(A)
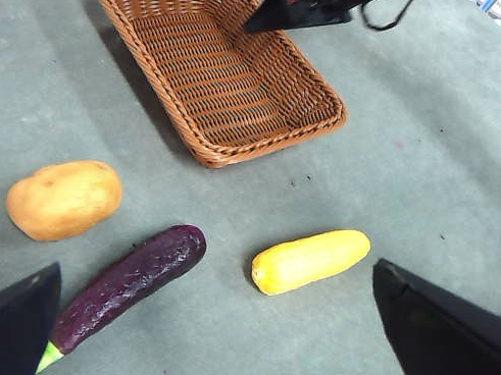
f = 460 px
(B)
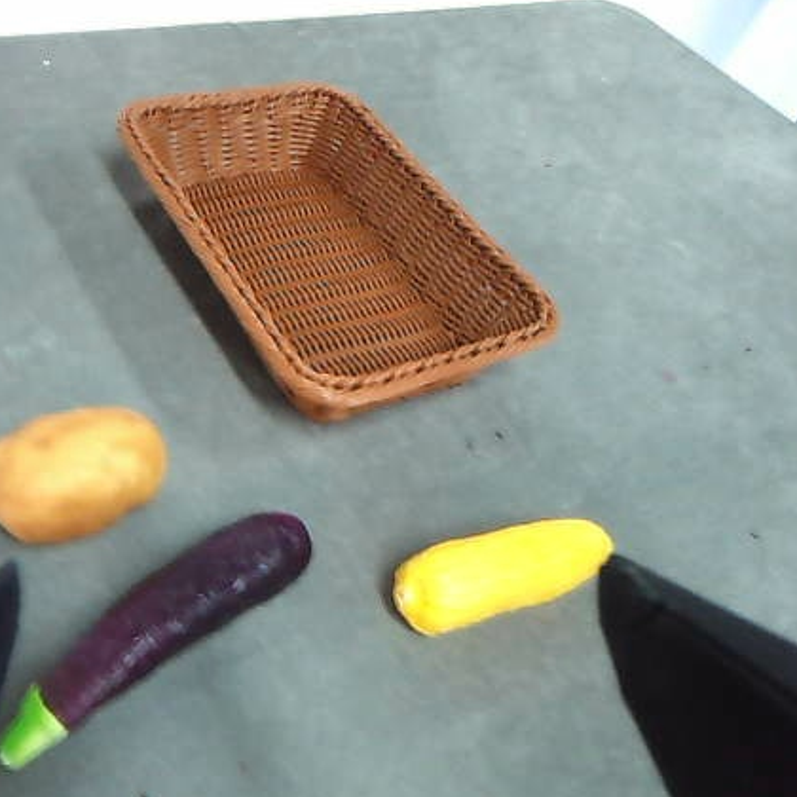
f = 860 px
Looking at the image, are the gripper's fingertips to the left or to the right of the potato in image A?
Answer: right
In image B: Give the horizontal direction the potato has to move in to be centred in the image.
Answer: right
